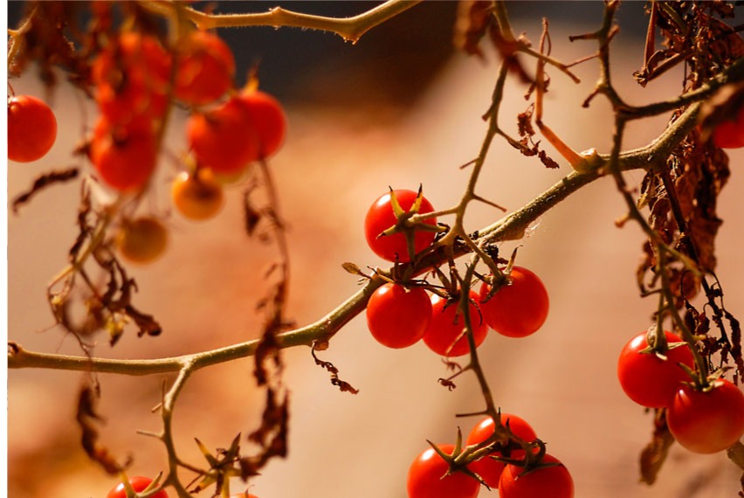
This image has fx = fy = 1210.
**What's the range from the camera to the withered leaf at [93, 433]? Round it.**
Approximately 17 in

